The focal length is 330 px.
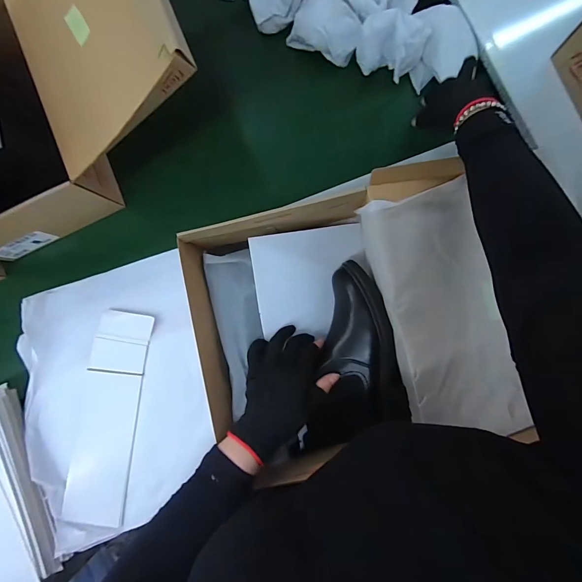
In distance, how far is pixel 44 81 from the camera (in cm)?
47.2

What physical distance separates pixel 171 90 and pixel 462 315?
0.436 meters

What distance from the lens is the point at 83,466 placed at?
21.88 inches

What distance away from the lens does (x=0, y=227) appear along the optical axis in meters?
0.519

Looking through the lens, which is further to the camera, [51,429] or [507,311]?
[51,429]

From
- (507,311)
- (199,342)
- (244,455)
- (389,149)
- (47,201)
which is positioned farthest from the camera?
(389,149)

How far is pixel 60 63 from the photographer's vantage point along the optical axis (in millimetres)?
451

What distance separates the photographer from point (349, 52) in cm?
54.5

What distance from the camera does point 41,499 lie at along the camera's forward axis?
53.9 centimetres

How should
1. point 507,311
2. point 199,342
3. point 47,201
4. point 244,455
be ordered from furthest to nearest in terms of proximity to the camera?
point 47,201, point 199,342, point 244,455, point 507,311

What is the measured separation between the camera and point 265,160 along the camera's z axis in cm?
69.4

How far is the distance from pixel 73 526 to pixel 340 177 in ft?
2.588

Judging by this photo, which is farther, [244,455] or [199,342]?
[199,342]

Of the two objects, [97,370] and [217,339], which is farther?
[97,370]

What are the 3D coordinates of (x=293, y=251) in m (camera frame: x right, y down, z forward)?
(0.004, -0.057, 0.478)

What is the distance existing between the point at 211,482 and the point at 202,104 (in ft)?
2.126

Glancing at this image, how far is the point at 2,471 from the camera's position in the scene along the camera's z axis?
52.5cm

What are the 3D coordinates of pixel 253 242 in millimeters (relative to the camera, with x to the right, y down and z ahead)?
(-50, -66, 442)

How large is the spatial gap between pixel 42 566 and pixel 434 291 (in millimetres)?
725

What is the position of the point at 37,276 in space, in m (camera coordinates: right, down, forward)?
(-0.512, -0.029, 0.659)

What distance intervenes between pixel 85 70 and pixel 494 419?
2.251 ft

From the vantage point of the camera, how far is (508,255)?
0.334m

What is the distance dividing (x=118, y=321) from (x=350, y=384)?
16.04 inches
